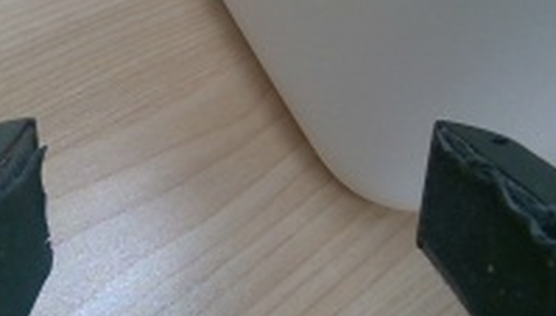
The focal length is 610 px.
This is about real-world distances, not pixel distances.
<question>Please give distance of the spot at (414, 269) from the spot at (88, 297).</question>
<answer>about 99mm</answer>
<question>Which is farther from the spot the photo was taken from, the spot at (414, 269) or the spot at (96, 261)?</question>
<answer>the spot at (414, 269)</answer>
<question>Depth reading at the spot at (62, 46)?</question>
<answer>about 195mm</answer>
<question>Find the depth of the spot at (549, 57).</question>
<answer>about 135mm</answer>
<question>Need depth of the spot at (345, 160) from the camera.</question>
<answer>about 185mm</answer>
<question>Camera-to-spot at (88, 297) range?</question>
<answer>about 158mm</answer>
